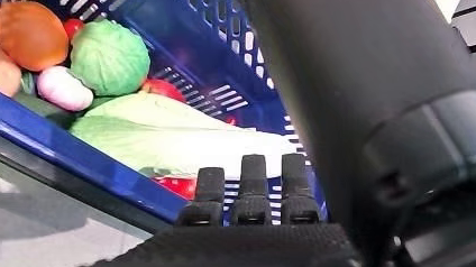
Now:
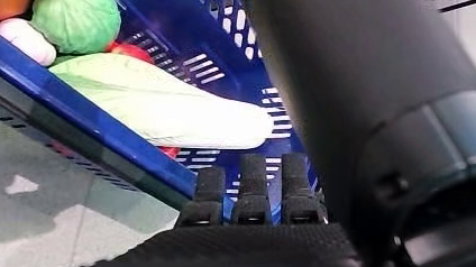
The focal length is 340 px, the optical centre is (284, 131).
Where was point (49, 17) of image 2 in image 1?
[86, 65]
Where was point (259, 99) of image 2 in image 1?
[282, 127]
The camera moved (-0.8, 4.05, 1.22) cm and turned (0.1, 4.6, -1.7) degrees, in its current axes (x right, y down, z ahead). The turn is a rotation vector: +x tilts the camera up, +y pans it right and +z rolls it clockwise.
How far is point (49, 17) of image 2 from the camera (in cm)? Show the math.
In image 1: (86, 65)
Lens distortion: small
With the camera's turn undone = (86, 65) rotated by (-0.1, -4.6, 1.7) degrees = (50, 56)
Parallax in y = 56 - 17 = 39 px
Pixels from centre = 56 - 131 = -75 px
Depth = (focal length * move down - pixels from centre * move ahead) / parallax = (340 * 4.05 - (-75) * 1.22) / 39 = (1377 - (-91.5)) / 39 = 1468.5 / 39 = 37.7 cm
